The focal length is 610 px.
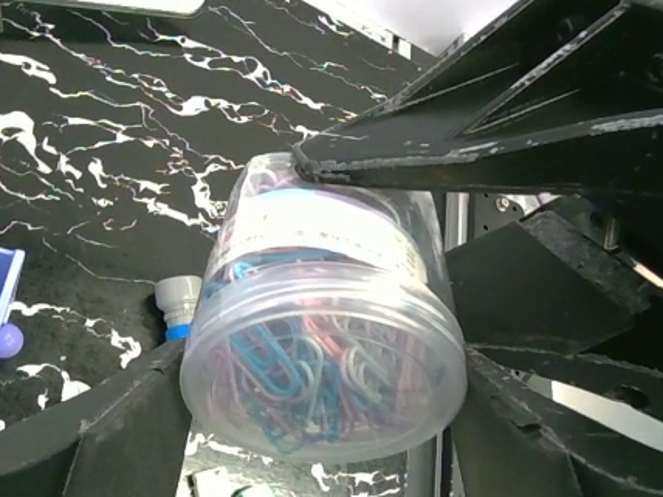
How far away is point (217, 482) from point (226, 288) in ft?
1.013

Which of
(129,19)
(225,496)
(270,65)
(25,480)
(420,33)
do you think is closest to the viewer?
(25,480)

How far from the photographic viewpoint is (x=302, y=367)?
4.58 inches

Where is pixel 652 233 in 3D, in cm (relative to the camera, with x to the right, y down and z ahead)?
(8.3, -0.4, 15.7)

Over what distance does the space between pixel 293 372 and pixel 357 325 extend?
18mm

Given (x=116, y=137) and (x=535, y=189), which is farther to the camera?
(x=116, y=137)

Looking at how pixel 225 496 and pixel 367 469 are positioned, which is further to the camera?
pixel 367 469

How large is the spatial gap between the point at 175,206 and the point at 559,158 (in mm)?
373

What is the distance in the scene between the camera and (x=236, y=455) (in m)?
0.405

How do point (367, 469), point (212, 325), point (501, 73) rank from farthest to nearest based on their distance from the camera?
1. point (367, 469)
2. point (501, 73)
3. point (212, 325)

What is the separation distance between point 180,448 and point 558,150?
101 millimetres

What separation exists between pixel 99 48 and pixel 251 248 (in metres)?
0.419

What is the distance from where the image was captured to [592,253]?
17.1cm

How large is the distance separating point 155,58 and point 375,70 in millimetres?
231

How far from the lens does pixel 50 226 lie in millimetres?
401

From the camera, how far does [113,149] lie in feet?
1.462

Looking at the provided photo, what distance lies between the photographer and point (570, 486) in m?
0.073

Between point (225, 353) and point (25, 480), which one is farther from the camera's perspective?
point (225, 353)

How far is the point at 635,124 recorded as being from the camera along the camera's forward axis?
0.354 ft

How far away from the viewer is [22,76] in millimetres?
432

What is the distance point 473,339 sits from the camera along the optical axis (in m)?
0.154

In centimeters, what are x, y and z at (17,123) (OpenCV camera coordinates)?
(-21.6, -8.6, 41.7)

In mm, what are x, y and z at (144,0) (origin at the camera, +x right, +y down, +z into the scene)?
(-147, -195, 482)
